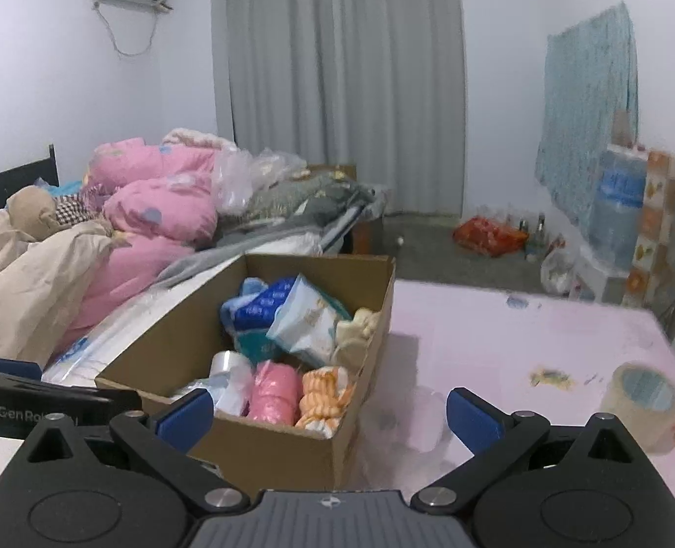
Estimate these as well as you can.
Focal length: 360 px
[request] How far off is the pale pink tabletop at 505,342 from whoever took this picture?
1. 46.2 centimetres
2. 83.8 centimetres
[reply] 1
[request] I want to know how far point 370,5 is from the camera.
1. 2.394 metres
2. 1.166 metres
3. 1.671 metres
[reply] 1
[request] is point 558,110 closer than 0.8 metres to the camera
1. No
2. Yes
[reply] 1
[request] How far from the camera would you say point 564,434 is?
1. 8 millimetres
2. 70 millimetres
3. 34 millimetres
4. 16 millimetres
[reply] 2
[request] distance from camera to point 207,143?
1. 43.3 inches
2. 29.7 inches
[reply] 1
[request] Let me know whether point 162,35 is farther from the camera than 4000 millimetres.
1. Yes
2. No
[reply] 2
